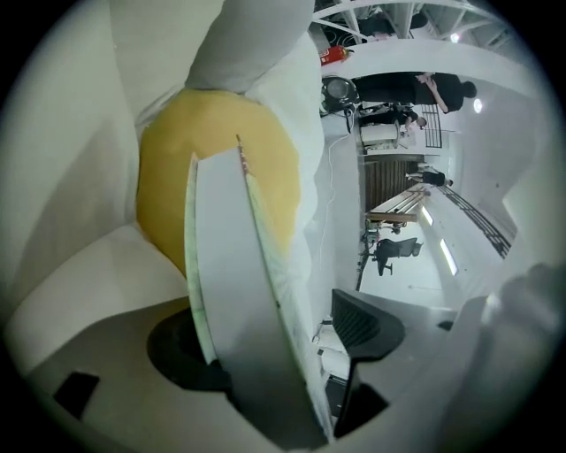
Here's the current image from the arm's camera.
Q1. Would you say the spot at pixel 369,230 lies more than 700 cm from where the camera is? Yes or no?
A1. no

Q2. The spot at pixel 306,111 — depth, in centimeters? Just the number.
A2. 30.5

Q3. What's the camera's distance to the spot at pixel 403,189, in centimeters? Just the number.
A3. 374.2

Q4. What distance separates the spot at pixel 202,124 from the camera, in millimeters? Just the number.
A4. 150

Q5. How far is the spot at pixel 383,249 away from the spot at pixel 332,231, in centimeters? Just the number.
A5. 128.2

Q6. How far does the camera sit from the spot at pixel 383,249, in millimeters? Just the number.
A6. 2018

